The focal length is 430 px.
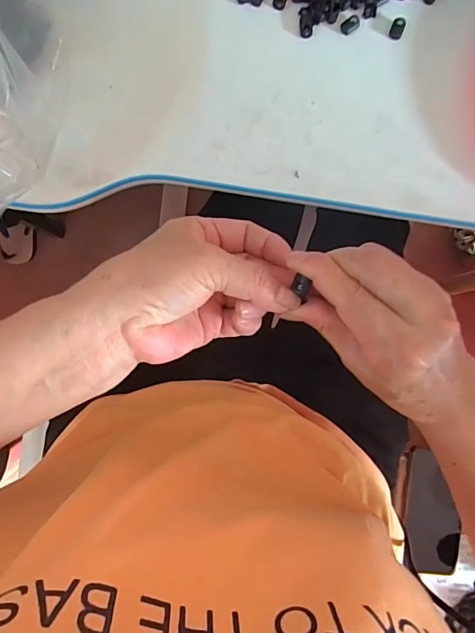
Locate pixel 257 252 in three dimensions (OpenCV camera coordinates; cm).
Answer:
(1.2, -3.9, 26.4)

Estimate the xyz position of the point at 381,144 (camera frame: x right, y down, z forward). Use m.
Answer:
(0.126, -0.150, 0.376)

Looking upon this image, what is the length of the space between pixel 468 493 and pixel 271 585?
6.31 inches

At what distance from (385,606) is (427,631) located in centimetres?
2.4

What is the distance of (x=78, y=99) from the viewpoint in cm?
36.2

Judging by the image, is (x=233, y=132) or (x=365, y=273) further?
(x=233, y=132)

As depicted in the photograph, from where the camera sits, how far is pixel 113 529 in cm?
19.9

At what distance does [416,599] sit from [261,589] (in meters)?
0.085

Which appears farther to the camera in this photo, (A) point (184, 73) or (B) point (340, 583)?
(A) point (184, 73)

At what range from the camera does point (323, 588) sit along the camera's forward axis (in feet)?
0.642

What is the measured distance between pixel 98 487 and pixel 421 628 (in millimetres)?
170

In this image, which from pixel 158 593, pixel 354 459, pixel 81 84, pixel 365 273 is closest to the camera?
pixel 158 593

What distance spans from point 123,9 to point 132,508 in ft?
1.275

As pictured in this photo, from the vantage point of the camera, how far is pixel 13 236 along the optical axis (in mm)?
990

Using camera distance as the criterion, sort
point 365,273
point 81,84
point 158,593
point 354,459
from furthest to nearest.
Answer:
1. point 354,459
2. point 81,84
3. point 365,273
4. point 158,593

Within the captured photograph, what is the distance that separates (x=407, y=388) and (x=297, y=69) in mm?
294

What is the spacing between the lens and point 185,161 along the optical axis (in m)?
0.373

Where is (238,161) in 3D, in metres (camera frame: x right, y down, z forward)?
(0.001, -0.134, 0.375)

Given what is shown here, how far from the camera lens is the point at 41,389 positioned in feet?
0.720

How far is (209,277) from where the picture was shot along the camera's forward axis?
0.219m

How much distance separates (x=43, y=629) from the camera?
0.502 ft

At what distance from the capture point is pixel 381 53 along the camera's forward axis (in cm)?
37.8
